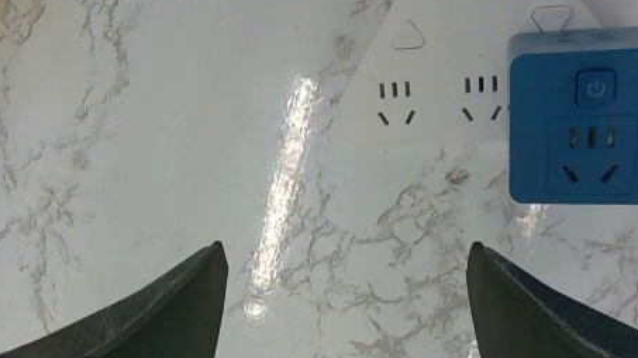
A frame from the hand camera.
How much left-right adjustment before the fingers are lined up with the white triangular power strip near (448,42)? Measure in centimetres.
4.8 centimetres to the right
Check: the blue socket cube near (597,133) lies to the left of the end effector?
No
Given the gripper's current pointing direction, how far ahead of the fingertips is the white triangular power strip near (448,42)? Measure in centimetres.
~13.6 centimetres
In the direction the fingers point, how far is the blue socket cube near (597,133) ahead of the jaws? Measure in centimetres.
~6.2 centimetres
